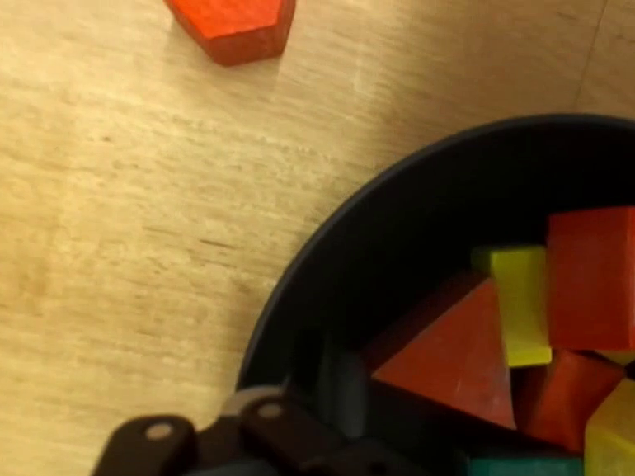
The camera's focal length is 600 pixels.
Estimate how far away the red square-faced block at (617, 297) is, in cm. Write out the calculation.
Real span ≈ 4.0 cm
Opposite edges: (616, 208), (618, 350)
Span in pixels = √((618 - 616)² + (350 - 208)²) = 142 px
Depth = focal length × real span / span in pixels = 600 × 4.0 / 142 = 16.9 cm
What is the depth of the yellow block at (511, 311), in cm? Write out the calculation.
Real span ≈ 3.8 cm
Opposite edges: (508, 247), (515, 366)
Span in pixels = √((515 - 508)² + (366 - 247)²) = 119 px
Depth = focal length × real span / span in pixels = 600 × 3.8 / 119 = 19.2 cm
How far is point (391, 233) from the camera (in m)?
0.182
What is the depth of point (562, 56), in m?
0.214
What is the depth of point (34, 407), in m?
0.204
